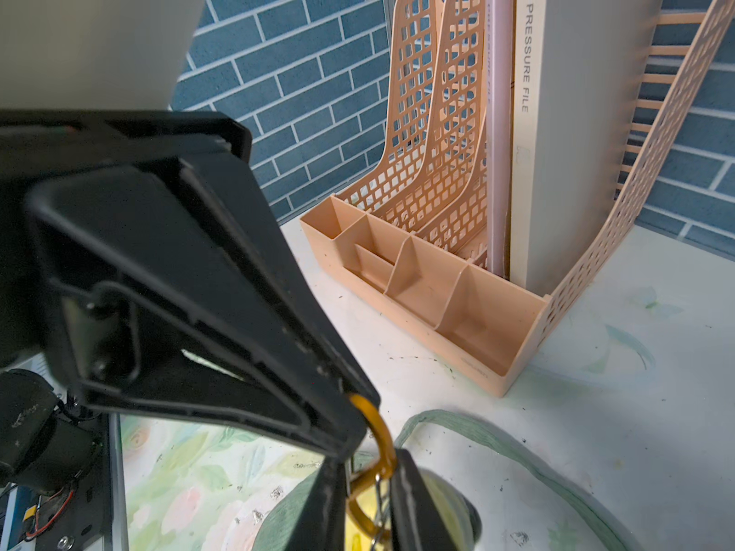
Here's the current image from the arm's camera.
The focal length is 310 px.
Tell me the distance from the camera to the surface at (413, 144). Give it in mm. Roughly is fine. Spell it out. Answer: Five hundred thirty-four millimetres.
Need to know if the surface at (620, 342) is further from the camera than the grey folder at (573, 144). Yes or no? Answer: Yes.
How much distance separates the camera from the surface at (291, 73)? Give it in mm. Roughly is fine. Spell it out. Answer: Five hundred sixty-eight millimetres.
please estimate depth for the surface at (516, 491)
Give it in mm. Roughly is fine. Spell it out. Answer: Two hundred seventy-one millimetres.
Tell me the distance from the viewpoint to the surface at (691, 489). Give it in mm. Roughly is fine. Spell it out. Answer: Two hundred fifty-three millimetres.
200 millimetres: is the surface at (410, 492) farther than that from the camera? Yes or no? Answer: No.
